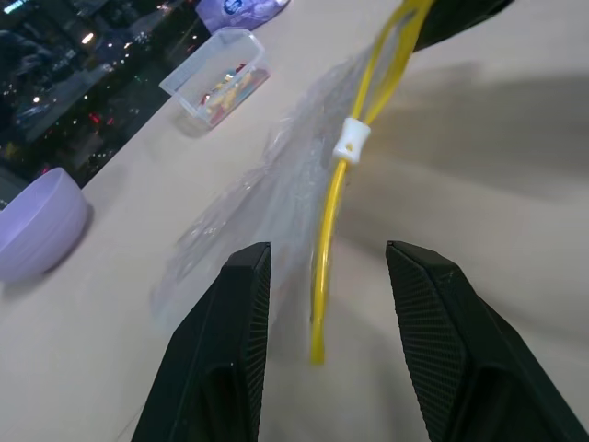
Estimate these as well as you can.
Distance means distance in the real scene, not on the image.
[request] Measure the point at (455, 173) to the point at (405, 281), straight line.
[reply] Around 9.0 cm
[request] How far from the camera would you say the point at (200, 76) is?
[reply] Around 42.7 cm
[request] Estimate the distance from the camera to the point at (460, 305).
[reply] Around 6.8 cm
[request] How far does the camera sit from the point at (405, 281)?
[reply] Around 9.4 cm
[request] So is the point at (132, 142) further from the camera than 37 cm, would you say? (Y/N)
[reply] Y
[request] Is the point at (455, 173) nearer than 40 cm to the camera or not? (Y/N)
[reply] Y
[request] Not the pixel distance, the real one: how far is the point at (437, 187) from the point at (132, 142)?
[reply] Around 42.5 cm
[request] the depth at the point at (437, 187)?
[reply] Around 16.3 cm
